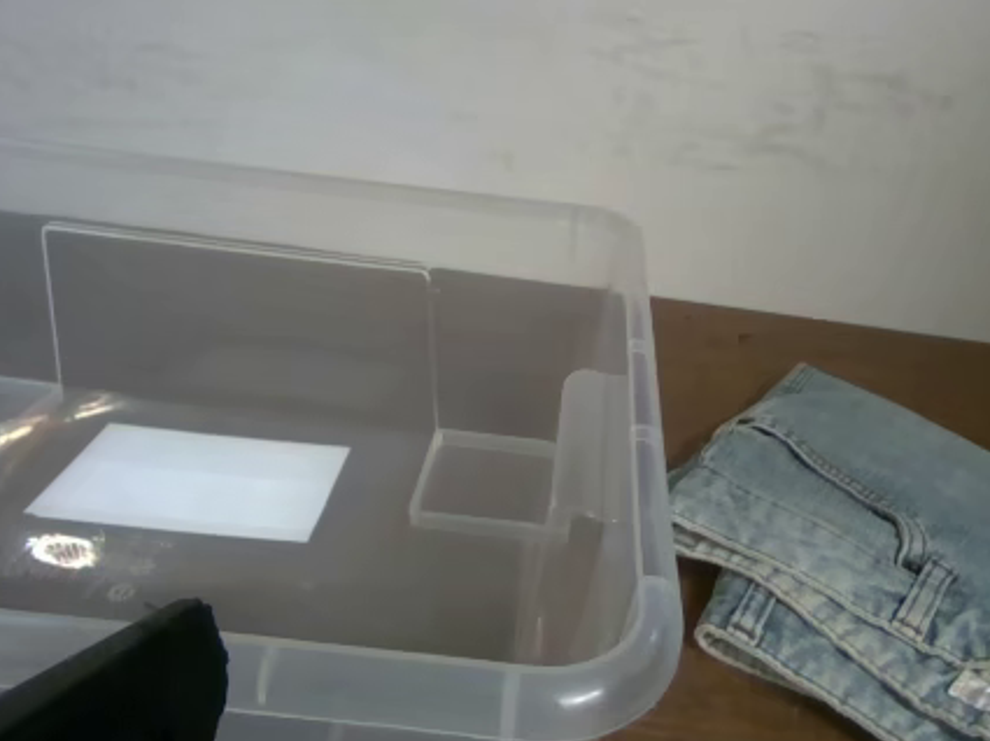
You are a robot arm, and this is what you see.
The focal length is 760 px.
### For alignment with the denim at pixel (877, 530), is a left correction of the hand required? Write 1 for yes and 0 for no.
0

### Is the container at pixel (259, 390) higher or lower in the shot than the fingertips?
In the shot, the container at pixel (259, 390) appears higher than the fingertips.

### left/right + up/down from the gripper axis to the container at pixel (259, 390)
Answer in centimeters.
Move the gripper 17.6 cm left and 11.1 cm down.

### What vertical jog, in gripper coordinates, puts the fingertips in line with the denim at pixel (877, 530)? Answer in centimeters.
The TCP, moving up or down in the gripper frame to center on the denim at pixel (877, 530), needs to go 14.4 cm down.

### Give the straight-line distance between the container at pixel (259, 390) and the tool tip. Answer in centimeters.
35.8 cm, roughly.

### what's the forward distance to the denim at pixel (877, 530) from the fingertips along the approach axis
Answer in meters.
It's 0.215 m.

